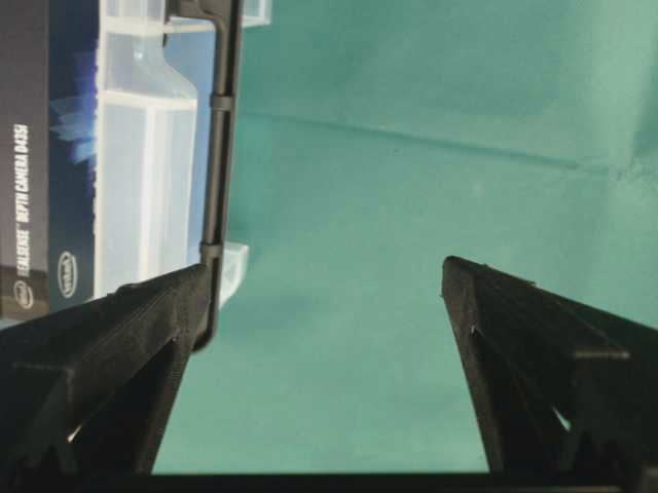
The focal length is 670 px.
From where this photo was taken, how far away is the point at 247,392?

Estimated at 40.9 centimeters.

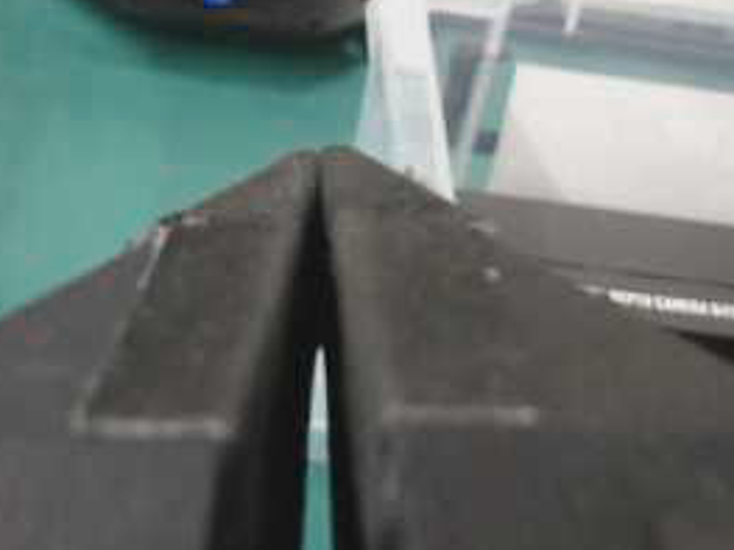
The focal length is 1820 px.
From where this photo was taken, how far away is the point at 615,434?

Estimated at 9.0 centimeters.

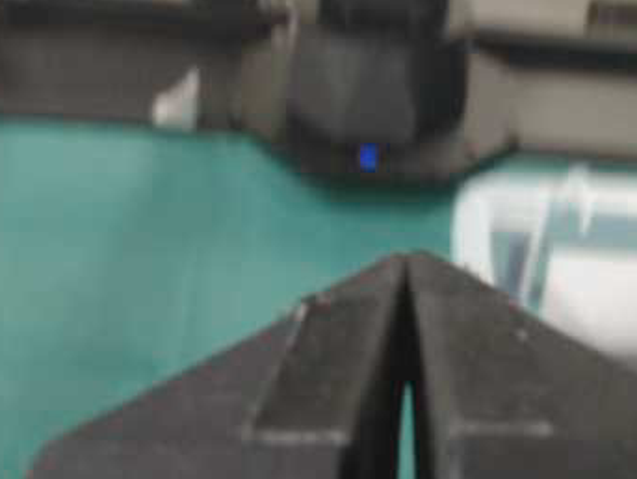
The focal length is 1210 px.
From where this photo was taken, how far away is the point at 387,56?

Estimated at 74.9 centimeters.

